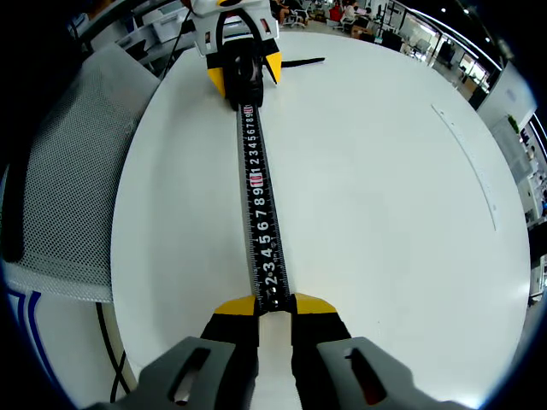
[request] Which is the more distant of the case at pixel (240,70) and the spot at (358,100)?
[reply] The spot at (358,100).
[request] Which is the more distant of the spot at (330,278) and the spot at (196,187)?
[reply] The spot at (196,187).
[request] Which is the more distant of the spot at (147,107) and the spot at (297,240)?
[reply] The spot at (147,107).
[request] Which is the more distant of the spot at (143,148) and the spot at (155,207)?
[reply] The spot at (143,148).
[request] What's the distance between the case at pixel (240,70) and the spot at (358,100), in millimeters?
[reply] 173 mm.
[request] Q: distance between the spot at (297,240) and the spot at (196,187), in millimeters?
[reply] 107 mm.
